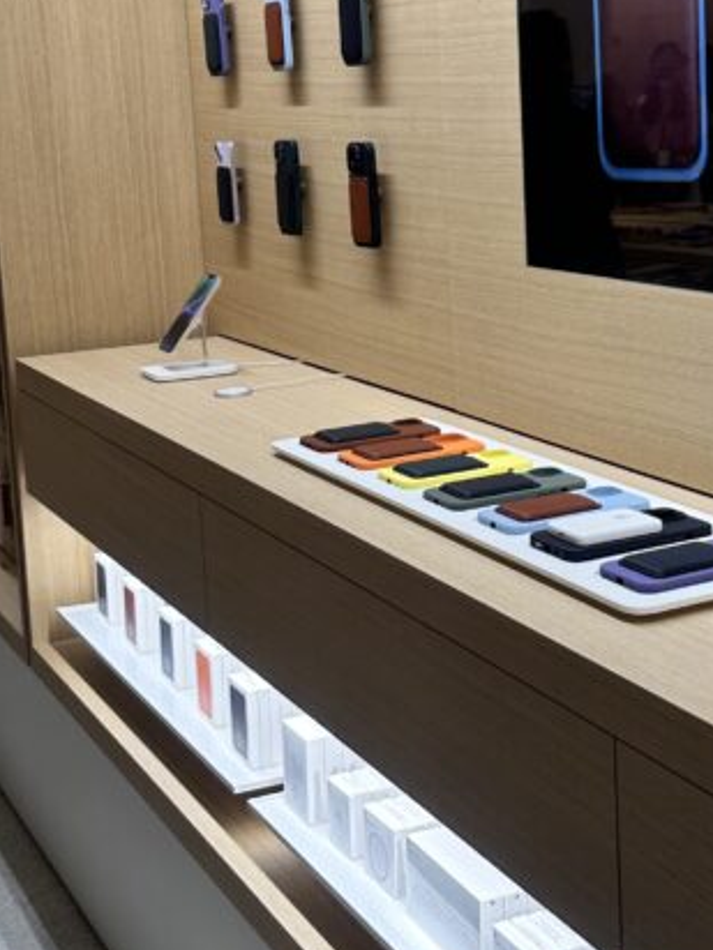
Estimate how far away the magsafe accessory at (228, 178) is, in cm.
283.2
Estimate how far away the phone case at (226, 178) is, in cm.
283.2
